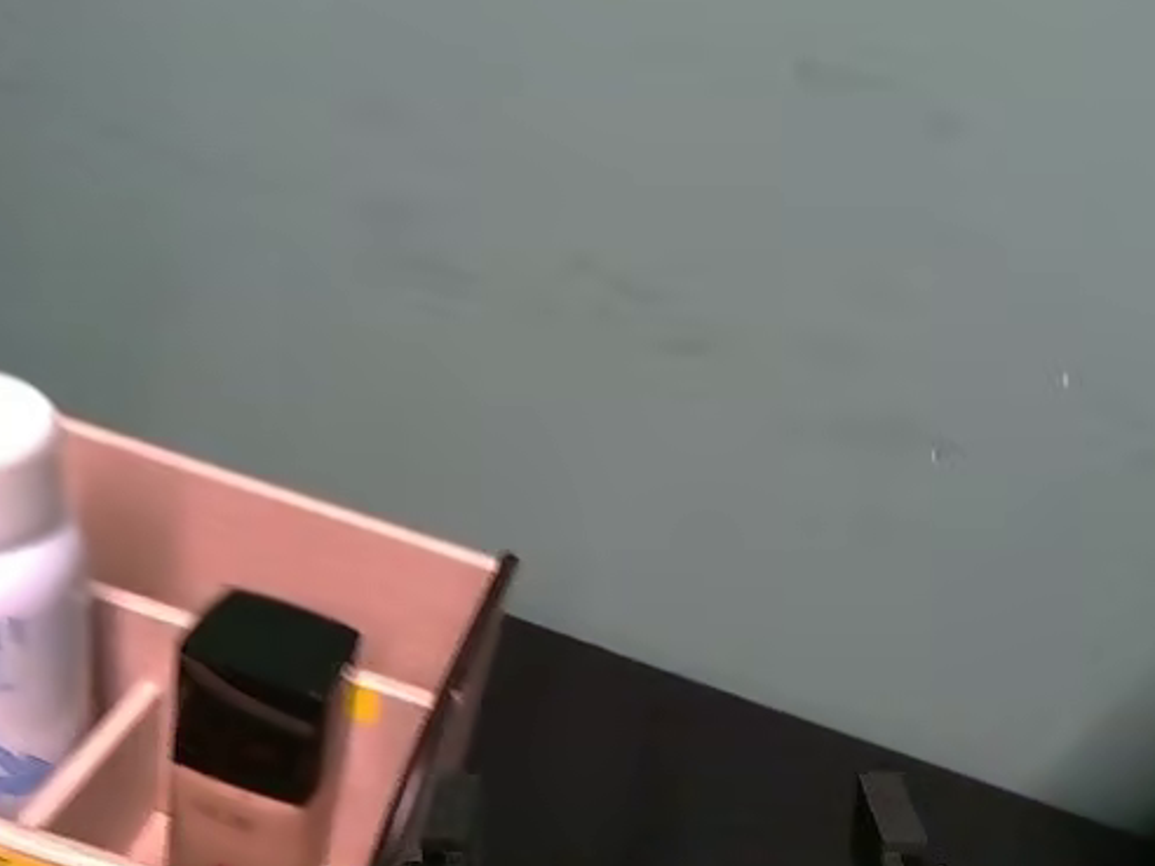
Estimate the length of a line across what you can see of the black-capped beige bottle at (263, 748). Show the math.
Actual size: about 4.1 cm
Edge pixels: (174, 734), (341, 761)
Size in the image = sqrt((341 - 174)^2 + (761 - 734)^2) = 169 px
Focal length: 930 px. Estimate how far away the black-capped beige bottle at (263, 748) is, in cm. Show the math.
Distance = focal length * actual size / size in the image = 930 * 4.1 / 169 = 22.6 cm
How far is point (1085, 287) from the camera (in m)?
0.374
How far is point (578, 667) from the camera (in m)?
0.471
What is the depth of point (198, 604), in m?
0.313
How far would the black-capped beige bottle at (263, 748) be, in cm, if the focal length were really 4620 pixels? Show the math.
Distance = focal length * actual size / size in the image = 4620 * 4.1 / 169 = 112.1 cm
